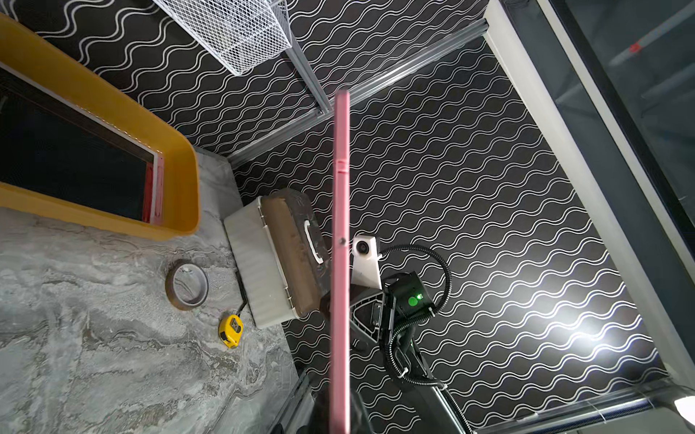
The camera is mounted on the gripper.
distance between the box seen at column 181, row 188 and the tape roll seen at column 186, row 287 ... 7.7 in
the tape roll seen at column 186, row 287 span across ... 3.5 in
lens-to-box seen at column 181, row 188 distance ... 20.6 in
